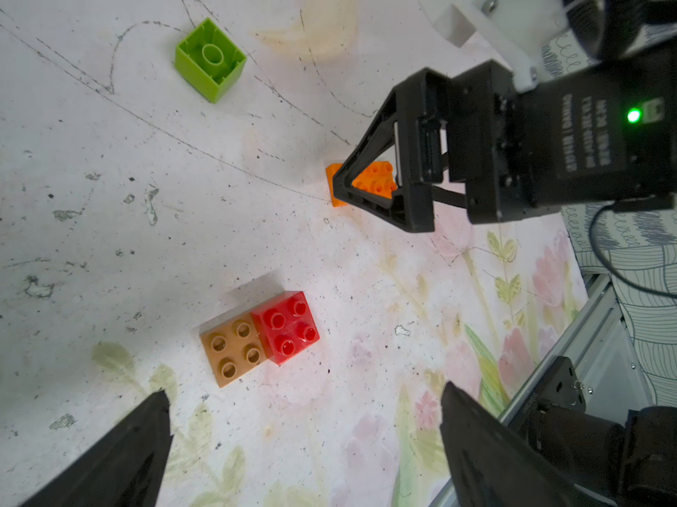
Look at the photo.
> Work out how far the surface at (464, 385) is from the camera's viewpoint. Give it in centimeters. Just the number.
30.0
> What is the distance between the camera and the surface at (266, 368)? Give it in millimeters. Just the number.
191
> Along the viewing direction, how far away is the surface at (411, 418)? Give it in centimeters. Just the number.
25.8
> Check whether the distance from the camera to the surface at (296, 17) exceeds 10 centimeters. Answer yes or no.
yes
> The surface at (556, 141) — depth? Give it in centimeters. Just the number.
13.1
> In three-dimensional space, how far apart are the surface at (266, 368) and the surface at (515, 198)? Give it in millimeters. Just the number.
171
